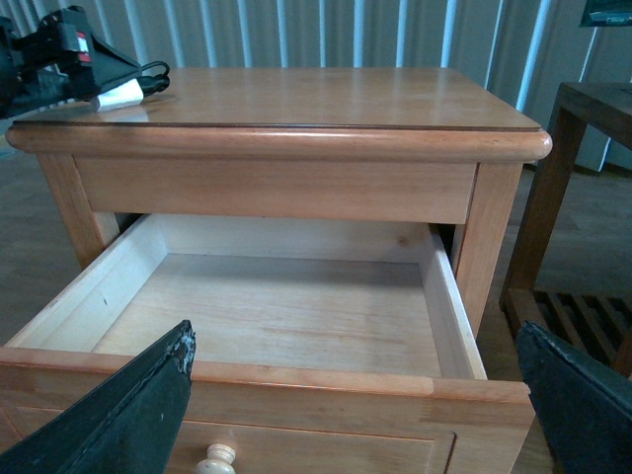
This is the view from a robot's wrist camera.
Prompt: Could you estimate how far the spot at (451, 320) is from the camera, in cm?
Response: Around 32.5 centimeters.

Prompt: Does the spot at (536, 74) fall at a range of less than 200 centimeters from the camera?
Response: yes

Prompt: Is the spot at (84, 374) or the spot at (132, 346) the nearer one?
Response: The spot at (84, 374) is nearer.

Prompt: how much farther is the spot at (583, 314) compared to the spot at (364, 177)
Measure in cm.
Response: That's about 42.4 centimeters.

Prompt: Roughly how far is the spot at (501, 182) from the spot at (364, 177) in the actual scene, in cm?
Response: That's roughly 11.7 centimeters.

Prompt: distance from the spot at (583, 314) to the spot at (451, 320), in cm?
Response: approx 61.1 centimeters

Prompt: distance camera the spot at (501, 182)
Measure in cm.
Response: Estimated at 33.7 centimeters.

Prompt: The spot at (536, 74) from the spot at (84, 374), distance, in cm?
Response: About 163.2 centimeters apart.

